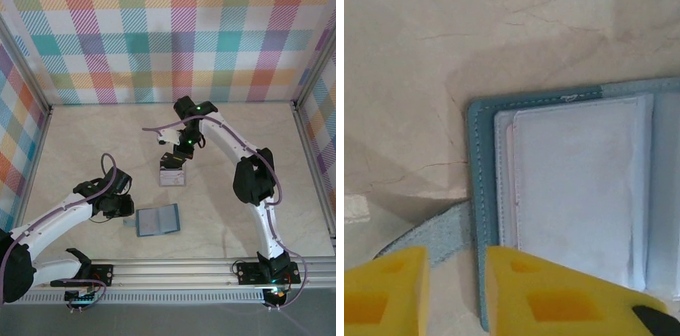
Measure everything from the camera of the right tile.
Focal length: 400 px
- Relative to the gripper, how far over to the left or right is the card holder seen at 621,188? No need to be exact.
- 3 inches right
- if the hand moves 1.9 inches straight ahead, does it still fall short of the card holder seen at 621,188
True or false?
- true
